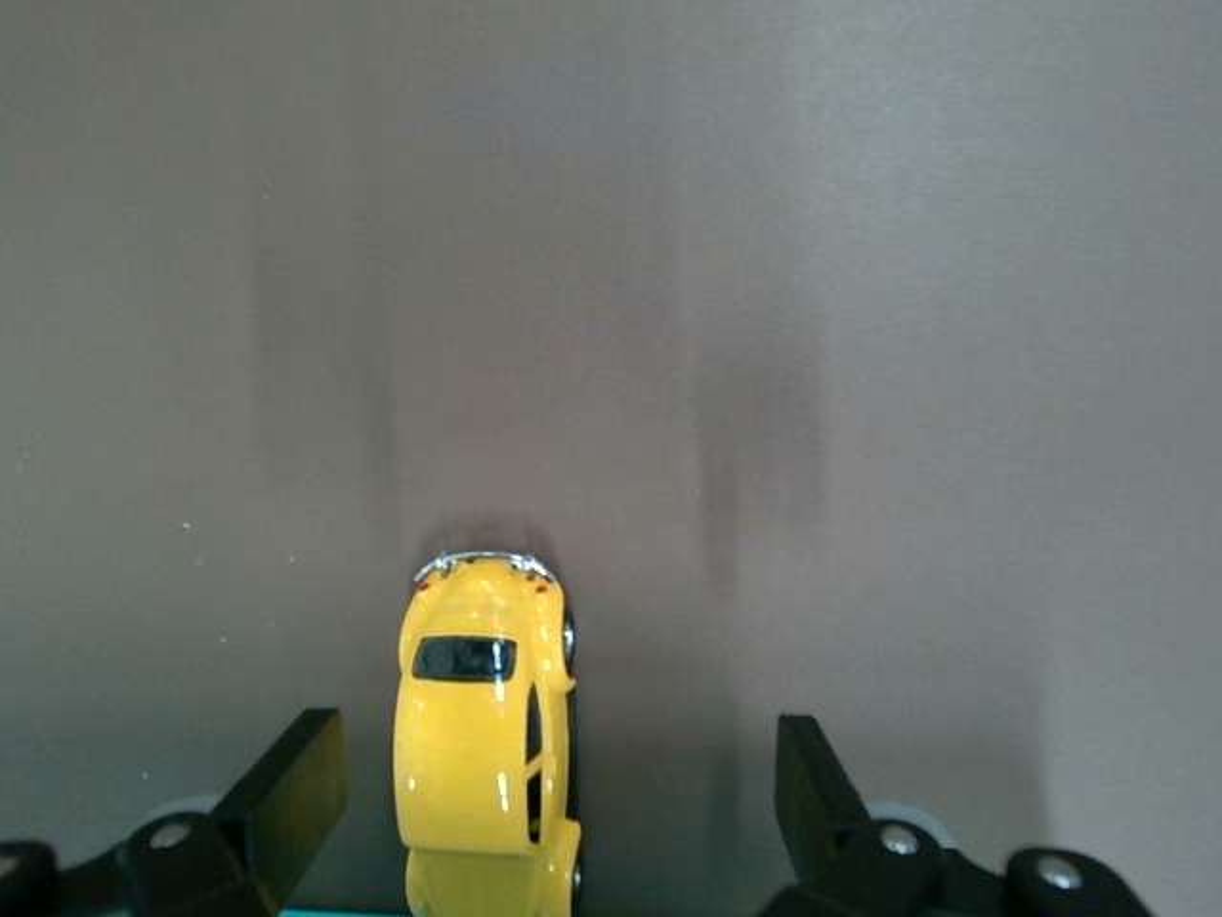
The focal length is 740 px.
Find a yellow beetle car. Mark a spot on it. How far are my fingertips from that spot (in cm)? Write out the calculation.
Where the fingertips would meet: pixel (566, 730), depth ≈ 16.4 cm
Yellow beetle car: pixel (485, 782), depth ≈ 17.9 cm
Forward = object depth - fingertip depth = 17.9 - 16.4 = 1.5 cm
Right of the fingertips ≈ -2.1 cm
Down from the fingertips ≈ 1.8 cm
Straight-line distance = √(forward² + right² + down²) = √(1.5² + (-2.1)² + 1.8²) = 3.1 cm
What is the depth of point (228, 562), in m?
0.225
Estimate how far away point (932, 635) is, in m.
0.197
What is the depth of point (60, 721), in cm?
23.6
